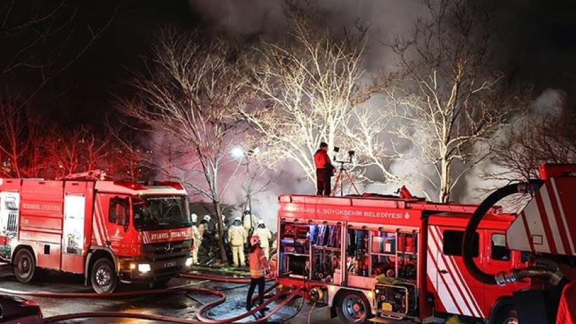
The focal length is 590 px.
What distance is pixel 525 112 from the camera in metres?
18.1

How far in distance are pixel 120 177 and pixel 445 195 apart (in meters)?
16.6

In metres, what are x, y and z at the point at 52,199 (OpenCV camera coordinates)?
(-6.57, 1.04, 16.69)

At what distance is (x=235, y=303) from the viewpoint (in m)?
14.1

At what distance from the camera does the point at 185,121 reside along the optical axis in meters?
20.8

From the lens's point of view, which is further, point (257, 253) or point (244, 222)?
point (244, 222)

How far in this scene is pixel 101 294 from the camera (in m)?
14.7

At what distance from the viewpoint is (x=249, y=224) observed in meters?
21.5

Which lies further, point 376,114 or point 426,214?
point 376,114

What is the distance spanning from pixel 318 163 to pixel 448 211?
13.2 ft

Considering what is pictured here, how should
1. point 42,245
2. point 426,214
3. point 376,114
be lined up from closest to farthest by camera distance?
point 426,214, point 42,245, point 376,114

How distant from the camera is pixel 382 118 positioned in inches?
803

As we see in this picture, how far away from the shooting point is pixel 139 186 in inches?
595

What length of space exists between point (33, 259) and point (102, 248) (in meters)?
3.13

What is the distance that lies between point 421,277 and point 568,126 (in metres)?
8.03

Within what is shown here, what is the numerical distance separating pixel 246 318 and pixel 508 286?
5.37 m

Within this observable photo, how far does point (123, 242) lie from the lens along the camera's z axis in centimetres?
1487

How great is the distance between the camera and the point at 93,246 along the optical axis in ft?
51.2

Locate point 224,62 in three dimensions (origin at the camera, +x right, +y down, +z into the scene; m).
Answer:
(-2.19, -3.44, 20.48)

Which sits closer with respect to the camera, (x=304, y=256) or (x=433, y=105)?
(x=304, y=256)

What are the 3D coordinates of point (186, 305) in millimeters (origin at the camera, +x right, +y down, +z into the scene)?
(-2385, 3361, 13913)

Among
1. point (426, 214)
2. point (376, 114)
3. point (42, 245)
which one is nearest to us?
point (426, 214)

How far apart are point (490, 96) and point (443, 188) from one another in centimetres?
324
